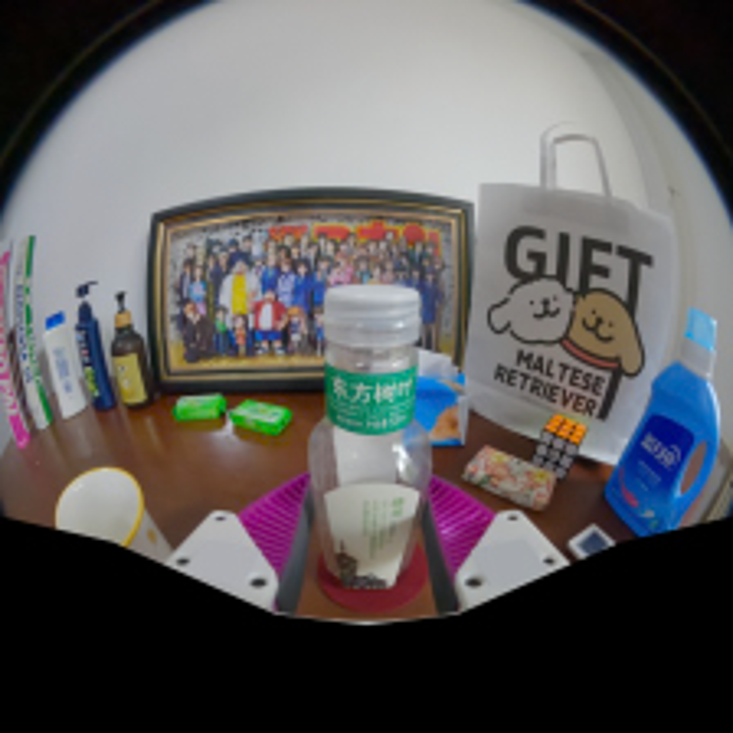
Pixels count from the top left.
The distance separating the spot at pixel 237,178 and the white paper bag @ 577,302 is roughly 58.9 cm.
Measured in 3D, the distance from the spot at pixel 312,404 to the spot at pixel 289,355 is 9.3 cm.
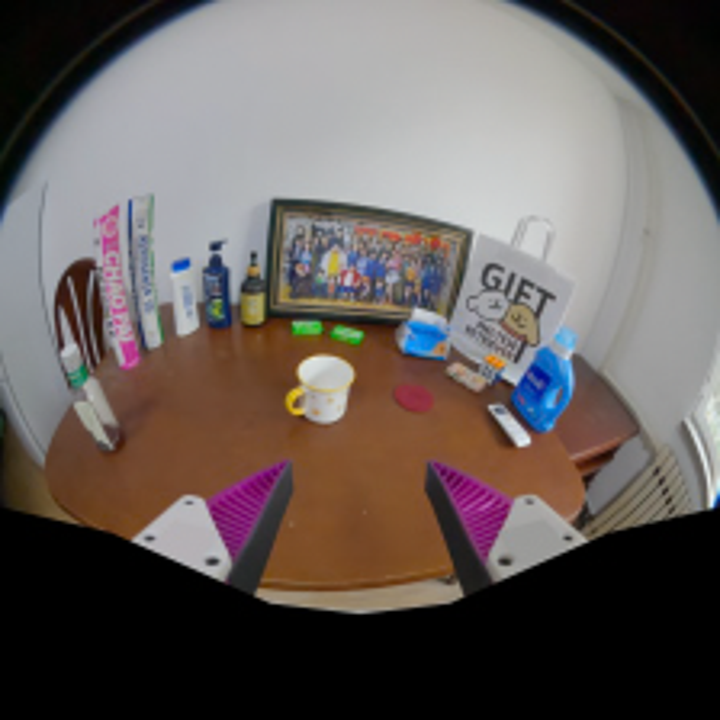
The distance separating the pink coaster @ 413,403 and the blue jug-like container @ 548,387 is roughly 31.5 cm.
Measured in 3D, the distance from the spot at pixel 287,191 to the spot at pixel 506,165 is 72.7 cm.
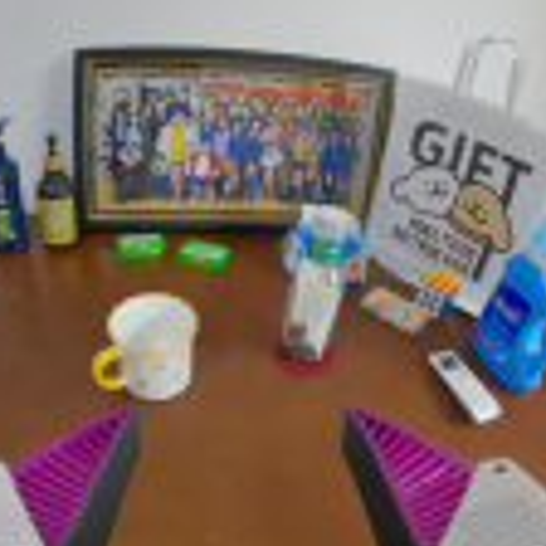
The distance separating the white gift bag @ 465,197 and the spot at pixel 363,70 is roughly 30.7 cm.
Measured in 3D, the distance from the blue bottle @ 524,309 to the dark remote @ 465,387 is 13.3 cm.
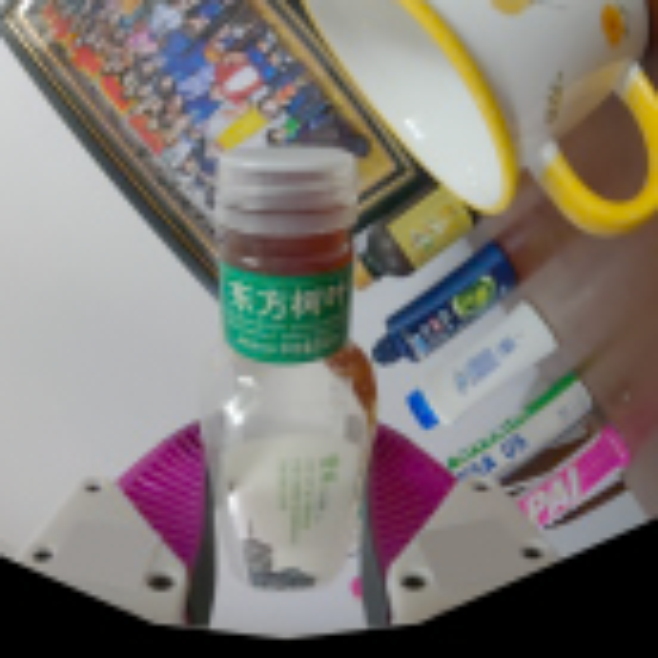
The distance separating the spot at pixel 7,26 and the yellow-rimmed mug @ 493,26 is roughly 64.5 cm.
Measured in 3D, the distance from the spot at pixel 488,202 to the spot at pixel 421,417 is 43.9 cm.
